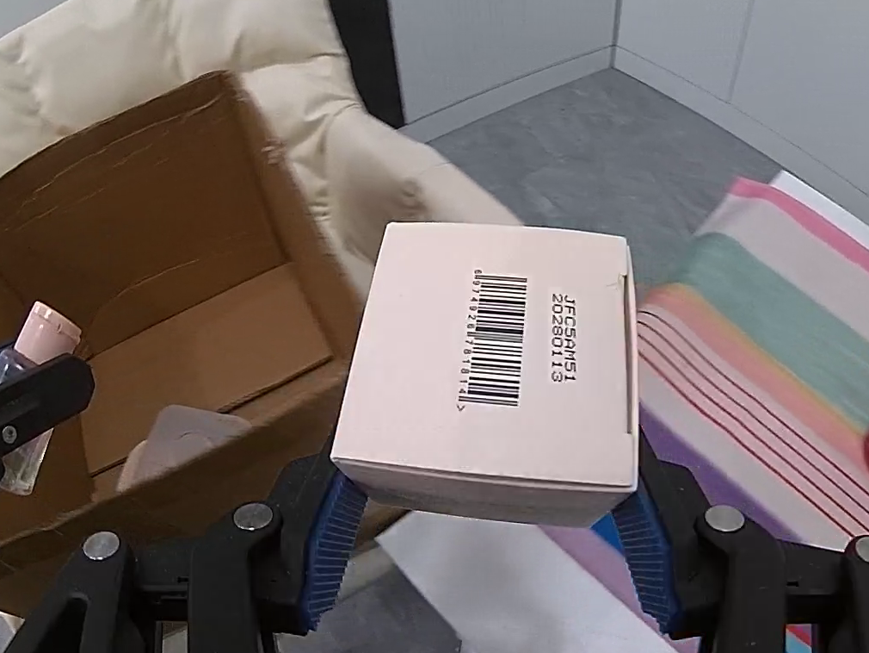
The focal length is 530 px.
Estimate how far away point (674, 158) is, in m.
1.251
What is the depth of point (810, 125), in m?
1.089
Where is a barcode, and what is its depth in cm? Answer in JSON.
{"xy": [496, 320], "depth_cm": 9.5}
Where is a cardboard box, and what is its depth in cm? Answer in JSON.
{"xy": [490, 394], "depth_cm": 8.7}
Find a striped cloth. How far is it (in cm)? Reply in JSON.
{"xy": [787, 336], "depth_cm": 37.7}
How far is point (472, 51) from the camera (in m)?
1.222
